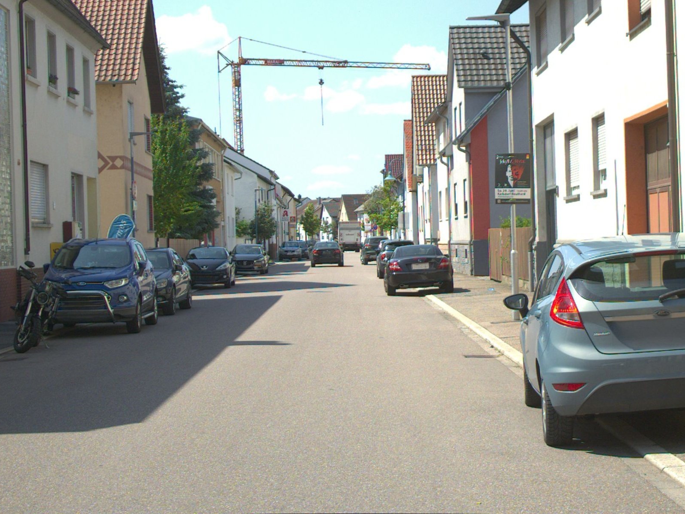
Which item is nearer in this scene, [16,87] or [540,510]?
[540,510]

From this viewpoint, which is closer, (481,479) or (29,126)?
(481,479)

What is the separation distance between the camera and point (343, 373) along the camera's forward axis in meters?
16.5

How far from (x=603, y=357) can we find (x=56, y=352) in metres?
13.0

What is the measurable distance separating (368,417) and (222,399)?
1.83 metres

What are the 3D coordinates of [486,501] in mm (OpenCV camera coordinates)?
(834, 1405, 8478)

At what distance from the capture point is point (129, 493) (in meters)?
8.75

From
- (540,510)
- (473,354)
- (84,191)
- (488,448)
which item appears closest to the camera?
(540,510)

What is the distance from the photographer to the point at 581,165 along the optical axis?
3027cm

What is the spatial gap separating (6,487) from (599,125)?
19606mm

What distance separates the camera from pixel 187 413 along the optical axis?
12.7 meters

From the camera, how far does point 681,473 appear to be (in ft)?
30.7

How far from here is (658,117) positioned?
836 inches

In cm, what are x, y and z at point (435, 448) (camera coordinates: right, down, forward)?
(68, 138, 1065)

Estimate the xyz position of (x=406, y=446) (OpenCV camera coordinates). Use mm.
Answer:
(470, 1382, 10779)

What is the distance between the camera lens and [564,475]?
9.47 metres

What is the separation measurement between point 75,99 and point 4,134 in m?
7.06

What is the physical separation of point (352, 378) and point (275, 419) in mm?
3737

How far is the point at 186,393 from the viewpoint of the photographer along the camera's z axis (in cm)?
1446

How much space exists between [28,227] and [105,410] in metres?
17.4

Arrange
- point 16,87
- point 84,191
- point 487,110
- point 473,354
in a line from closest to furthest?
point 473,354, point 16,87, point 84,191, point 487,110

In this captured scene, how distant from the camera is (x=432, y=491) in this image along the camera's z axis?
8923mm

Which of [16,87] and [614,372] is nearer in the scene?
[614,372]
